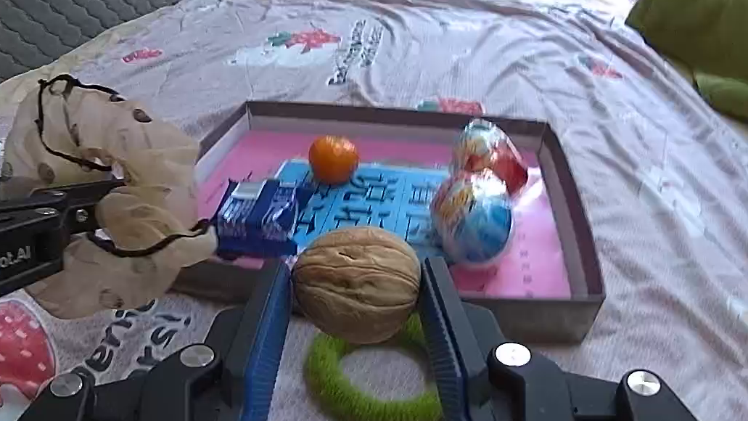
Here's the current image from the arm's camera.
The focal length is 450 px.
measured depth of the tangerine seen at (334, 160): 34.9 centimetres
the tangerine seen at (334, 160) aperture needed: 3.9 centimetres
